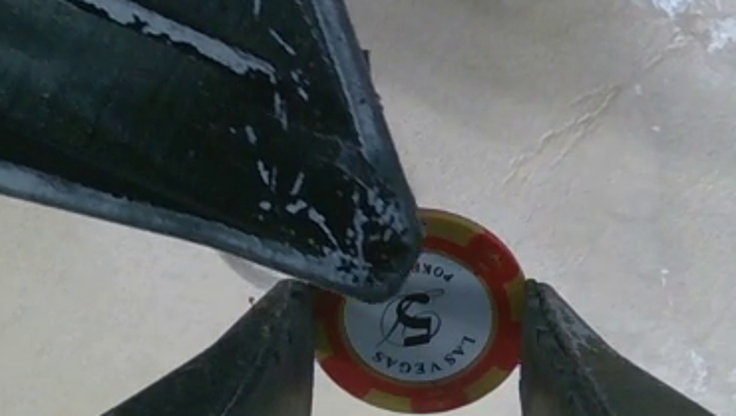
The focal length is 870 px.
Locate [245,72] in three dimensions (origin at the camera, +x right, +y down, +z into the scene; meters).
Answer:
(-0.015, -0.017, 0.108)

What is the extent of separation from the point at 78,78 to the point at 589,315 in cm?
17.9

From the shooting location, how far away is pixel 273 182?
0.12m

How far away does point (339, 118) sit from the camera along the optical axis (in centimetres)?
11.3

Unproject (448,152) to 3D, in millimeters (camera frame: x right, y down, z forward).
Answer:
(23, -16, 243)

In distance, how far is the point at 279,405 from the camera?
0.10 metres

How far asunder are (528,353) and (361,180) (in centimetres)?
3.7

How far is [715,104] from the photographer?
0.731 ft

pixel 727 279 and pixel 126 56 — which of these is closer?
pixel 126 56

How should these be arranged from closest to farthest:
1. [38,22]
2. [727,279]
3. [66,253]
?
[38,22] < [727,279] < [66,253]

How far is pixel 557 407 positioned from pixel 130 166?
5.9cm

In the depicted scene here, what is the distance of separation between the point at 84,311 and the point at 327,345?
0.15 meters

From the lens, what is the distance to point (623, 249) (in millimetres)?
240

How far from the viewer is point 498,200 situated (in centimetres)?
24.4

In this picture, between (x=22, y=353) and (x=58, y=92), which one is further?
(x=22, y=353)

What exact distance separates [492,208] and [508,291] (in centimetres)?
9.9

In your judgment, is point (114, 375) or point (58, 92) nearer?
point (58, 92)

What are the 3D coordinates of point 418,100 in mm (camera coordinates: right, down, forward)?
(14, -30, 241)

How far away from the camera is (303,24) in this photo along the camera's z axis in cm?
10.8

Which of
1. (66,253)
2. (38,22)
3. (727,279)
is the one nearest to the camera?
(38,22)

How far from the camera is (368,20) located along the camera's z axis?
0.24m

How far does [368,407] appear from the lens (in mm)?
272

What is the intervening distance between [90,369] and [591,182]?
0.17 meters
